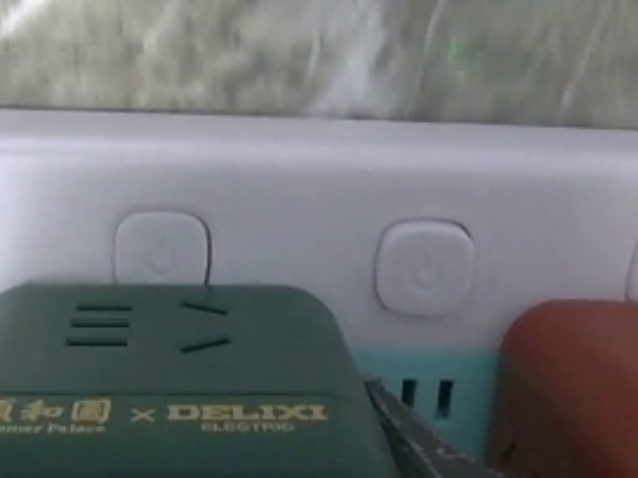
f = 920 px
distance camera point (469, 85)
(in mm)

172 millimetres, roughly.

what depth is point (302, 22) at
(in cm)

16 centimetres or so.

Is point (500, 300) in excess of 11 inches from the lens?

Nope.

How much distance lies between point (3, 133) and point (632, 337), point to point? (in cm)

Estimated: 10 centimetres.

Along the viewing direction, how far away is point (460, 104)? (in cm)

Approximately 17 centimetres.

